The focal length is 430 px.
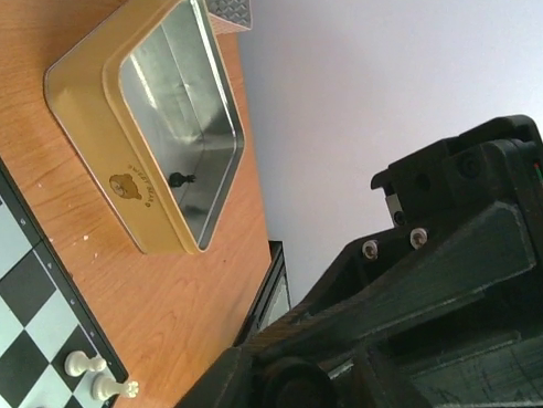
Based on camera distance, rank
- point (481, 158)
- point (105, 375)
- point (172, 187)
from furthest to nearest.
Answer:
1. point (172, 187)
2. point (105, 375)
3. point (481, 158)

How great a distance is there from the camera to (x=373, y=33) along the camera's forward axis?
26.57 inches

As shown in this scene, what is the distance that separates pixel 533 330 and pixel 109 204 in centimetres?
32.0

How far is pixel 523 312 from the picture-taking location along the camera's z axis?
0.11 meters

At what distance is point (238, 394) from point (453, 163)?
0.09 meters

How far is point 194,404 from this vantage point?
0.07 metres

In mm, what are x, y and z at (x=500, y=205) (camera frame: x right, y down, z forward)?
(60, 0, 109)

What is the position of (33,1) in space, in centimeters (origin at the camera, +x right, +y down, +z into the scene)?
(-15.4, -13.1, 29.1)

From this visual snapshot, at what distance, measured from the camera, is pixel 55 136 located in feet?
1.00

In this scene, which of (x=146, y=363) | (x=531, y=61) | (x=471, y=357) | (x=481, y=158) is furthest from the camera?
(x=531, y=61)

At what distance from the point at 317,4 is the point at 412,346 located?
65.6cm

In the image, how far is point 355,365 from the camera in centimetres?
8.6

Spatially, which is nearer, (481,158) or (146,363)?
(481,158)

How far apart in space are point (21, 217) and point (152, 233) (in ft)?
0.42

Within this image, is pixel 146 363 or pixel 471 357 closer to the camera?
pixel 471 357

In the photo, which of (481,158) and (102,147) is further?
(102,147)

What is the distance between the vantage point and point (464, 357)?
0.326 feet

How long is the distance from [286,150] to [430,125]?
0.826ft

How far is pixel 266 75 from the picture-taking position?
736 mm

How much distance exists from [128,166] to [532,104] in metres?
0.63

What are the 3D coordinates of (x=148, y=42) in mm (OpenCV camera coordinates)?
(-117, -153, 422)

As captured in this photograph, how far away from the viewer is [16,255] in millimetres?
248

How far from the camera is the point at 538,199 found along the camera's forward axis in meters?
0.12
